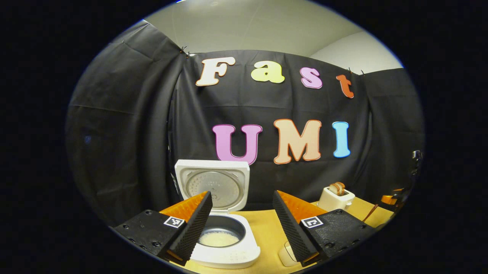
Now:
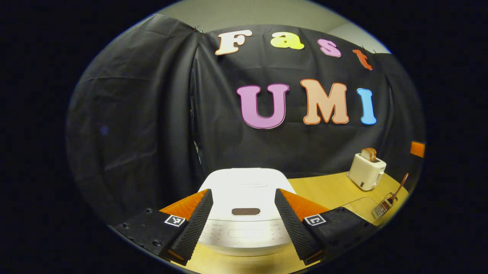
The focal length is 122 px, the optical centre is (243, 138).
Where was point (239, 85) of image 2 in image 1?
[214, 123]
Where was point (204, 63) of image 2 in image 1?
[184, 95]
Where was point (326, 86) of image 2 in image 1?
[300, 124]
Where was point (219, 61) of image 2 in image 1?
[199, 94]
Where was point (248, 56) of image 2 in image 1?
[226, 91]
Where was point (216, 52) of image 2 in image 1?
[197, 83]
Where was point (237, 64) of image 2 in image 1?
[214, 99]
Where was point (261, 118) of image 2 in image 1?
[234, 157]
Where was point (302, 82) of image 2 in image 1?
[276, 123]
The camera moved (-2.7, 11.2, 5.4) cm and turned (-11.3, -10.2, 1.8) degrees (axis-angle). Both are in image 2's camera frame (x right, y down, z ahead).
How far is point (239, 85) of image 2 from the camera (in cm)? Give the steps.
Match in image 1: (214, 123)
Lens distortion: too large to triangulate
Depth by eye ≈ 66.3 cm
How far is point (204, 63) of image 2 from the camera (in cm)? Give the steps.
Match in image 1: (184, 95)
Lens distortion: too large to triangulate
Depth by eye ≈ 64.8 cm
